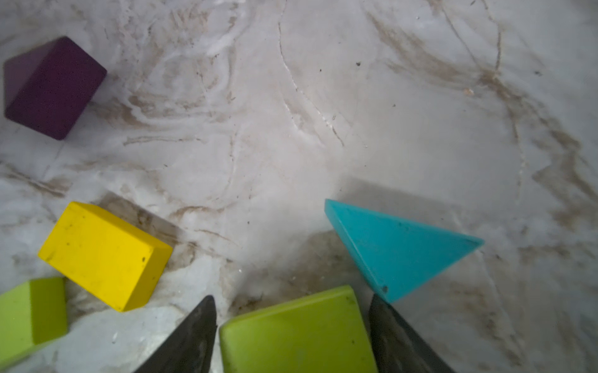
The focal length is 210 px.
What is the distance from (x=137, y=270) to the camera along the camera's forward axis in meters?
0.098

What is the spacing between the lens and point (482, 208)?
10.6 centimetres

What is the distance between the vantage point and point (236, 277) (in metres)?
0.108

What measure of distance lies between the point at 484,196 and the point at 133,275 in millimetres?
174

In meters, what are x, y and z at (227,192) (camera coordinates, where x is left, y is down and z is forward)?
(0.041, 0.003, 0.121)

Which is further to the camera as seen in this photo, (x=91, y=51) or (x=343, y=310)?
(x=91, y=51)

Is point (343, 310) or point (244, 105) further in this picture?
point (244, 105)

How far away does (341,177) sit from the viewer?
0.117 meters

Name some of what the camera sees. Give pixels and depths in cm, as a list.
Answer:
- marbled tabletop [323, 112]: 12.8 cm
- teal triangle [395, 246]: 7.8 cm
- lime green block [297, 335]: 8.4 cm

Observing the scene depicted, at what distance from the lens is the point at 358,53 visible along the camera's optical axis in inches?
5.41

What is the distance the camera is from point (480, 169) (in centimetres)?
11.1

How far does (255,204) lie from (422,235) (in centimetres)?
8.0

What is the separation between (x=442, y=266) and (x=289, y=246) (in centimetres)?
6.5

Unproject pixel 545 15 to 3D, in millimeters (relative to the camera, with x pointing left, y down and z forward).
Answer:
(-148, -96, 132)

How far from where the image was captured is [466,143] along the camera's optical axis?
116 millimetres

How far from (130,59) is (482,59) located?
23.8cm

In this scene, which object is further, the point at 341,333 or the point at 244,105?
the point at 244,105

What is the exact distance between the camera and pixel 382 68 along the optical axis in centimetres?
13.3
